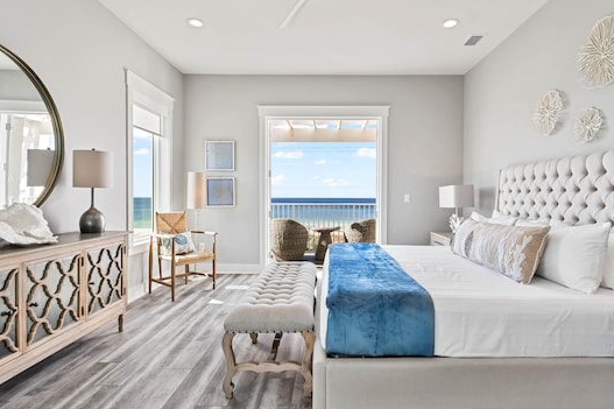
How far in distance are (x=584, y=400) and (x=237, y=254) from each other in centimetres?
417

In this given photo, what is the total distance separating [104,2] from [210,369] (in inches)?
127

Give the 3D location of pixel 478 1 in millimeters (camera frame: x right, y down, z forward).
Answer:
(1486, -1756, 2996)

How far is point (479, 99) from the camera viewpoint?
438cm

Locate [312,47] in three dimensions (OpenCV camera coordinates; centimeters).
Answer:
(7, -177, 398)

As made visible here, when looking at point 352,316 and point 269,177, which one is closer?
point 352,316

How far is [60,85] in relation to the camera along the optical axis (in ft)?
9.27

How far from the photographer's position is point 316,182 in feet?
32.2

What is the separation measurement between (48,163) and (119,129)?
1000 mm

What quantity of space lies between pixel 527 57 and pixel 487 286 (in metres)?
2.50

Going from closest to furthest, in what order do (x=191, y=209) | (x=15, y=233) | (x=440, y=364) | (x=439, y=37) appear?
(x=440, y=364) < (x=15, y=233) < (x=439, y=37) < (x=191, y=209)

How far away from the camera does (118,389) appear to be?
2.16 m

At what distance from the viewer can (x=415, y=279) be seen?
2.21 metres

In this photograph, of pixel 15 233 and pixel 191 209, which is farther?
pixel 191 209

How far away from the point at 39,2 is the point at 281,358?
307cm

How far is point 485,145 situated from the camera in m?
4.21

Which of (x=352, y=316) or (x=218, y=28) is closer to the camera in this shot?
(x=352, y=316)

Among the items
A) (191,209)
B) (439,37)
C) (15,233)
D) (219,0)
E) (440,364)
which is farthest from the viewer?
(191,209)

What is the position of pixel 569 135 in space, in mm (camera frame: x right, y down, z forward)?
(2080, -545, 2721)

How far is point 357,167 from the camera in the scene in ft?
32.5

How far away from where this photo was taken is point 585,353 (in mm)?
1706

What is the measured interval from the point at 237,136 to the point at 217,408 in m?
3.79

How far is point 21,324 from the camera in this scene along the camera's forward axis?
2.03 meters
